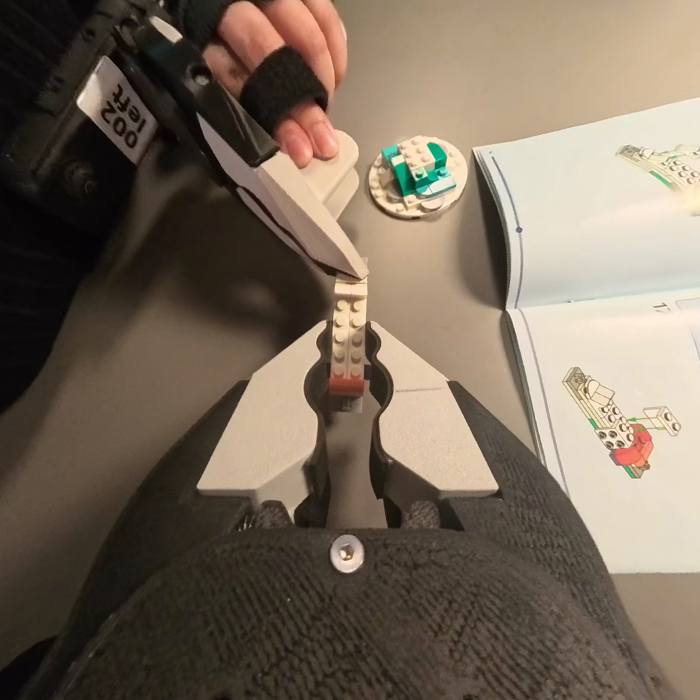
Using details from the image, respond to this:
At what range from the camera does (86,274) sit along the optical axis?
21.8 centimetres

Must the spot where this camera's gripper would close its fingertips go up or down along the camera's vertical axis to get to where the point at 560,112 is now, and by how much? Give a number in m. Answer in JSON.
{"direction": "up", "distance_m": 0.146}

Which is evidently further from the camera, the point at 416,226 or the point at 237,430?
the point at 416,226

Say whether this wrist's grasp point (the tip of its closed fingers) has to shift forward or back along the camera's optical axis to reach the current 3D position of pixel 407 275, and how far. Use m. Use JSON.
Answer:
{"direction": "forward", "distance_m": 0.028}

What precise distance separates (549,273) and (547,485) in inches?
5.11

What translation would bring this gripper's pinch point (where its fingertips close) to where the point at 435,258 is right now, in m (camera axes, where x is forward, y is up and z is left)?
(0.029, 0.043, -0.053)

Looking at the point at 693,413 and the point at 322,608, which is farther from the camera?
the point at 693,413

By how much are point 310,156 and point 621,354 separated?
18.3 cm

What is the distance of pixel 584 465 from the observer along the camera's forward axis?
14.0 cm

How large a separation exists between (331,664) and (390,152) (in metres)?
0.24

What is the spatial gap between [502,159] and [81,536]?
0.33 metres

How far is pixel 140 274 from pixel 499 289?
24.1 centimetres

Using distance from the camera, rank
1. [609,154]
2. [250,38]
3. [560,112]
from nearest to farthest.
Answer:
[250,38]
[609,154]
[560,112]

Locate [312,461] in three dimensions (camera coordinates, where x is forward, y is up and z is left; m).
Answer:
(0.071, -0.027, 0.009)

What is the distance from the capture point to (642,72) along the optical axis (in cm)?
19.6

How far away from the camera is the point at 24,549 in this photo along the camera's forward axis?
0.17m

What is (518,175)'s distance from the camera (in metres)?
0.17

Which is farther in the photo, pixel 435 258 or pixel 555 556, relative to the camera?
pixel 435 258

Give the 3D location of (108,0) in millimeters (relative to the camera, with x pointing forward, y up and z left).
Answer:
(145, 172, 119)

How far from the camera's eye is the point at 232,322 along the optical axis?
7.48 inches

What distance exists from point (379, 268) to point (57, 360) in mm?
226

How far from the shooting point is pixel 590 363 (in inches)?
5.89

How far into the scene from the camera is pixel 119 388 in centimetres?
18.8

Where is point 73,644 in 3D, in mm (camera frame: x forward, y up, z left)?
(44, -44, 41)

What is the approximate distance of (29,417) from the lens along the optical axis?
19.1cm

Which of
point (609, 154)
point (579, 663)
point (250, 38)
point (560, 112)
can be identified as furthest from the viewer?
point (560, 112)

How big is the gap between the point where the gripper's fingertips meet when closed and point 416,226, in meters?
0.09
